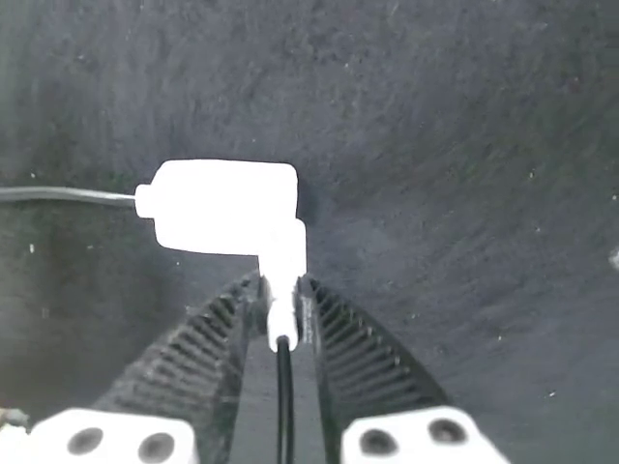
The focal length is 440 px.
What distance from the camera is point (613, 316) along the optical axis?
0.591ft

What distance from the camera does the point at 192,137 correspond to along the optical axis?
6.12 inches

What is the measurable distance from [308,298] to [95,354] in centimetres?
14.0

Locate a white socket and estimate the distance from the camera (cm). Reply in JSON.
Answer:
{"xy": [223, 207], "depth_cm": 14.6}

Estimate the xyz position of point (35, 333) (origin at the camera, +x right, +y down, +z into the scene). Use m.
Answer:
(-0.124, 0.050, 0.203)

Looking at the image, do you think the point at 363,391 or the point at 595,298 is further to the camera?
the point at 595,298

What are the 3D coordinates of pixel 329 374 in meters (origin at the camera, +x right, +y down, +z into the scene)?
(0.005, 0.031, 0.091)

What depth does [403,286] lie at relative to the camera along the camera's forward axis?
0.179 m

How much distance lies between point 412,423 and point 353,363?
0.065 feet

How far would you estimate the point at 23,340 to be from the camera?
0.675 ft

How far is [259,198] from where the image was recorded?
0.144 metres

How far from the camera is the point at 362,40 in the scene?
5.40 inches

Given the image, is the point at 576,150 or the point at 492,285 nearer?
the point at 576,150

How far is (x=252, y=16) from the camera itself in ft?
0.447

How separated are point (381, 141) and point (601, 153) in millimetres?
74

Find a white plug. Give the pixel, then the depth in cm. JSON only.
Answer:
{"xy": [282, 252], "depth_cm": 12.4}

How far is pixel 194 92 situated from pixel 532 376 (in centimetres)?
18.5

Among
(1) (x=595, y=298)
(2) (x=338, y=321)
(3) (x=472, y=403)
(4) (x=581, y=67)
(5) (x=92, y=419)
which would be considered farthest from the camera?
(3) (x=472, y=403)

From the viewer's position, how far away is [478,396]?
0.672 ft
